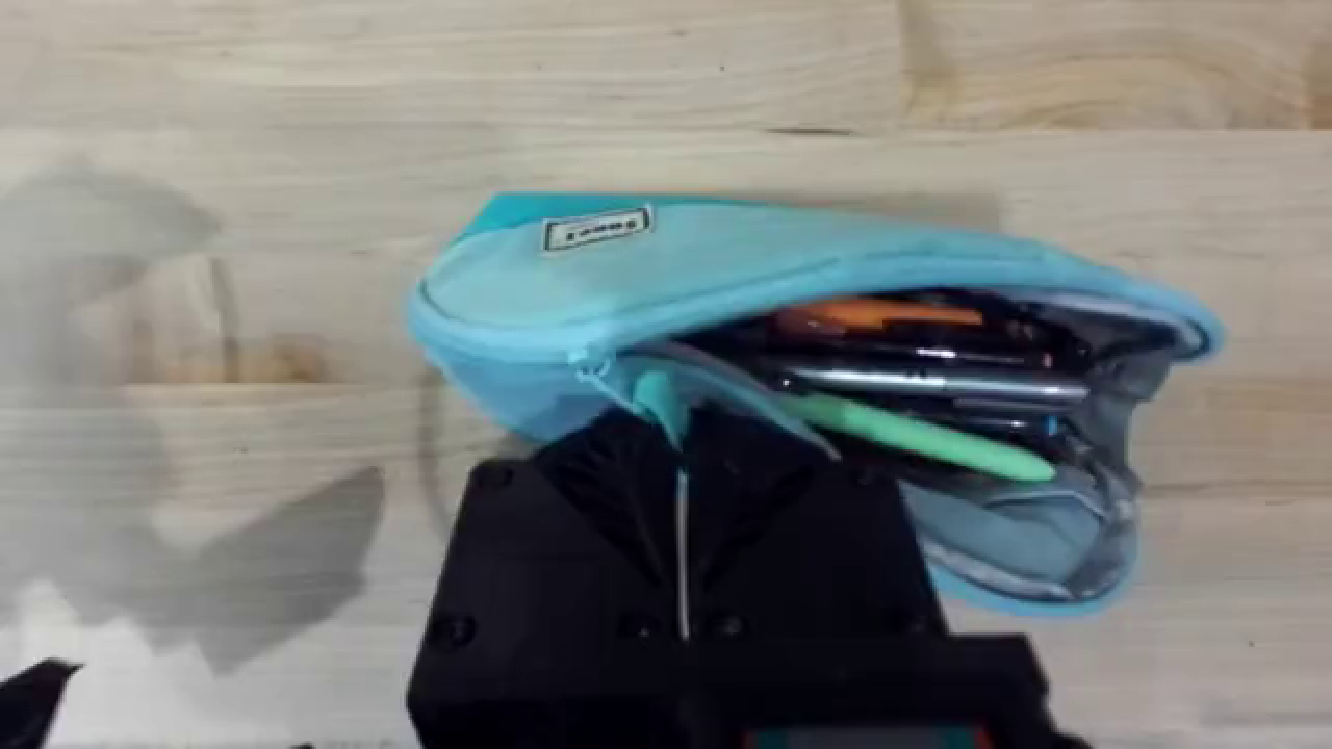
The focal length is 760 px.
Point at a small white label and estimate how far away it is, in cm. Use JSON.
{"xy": [596, 227], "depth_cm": 23.0}
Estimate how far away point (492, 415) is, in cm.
26.3
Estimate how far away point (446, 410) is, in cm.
27.7
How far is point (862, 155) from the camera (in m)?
0.274
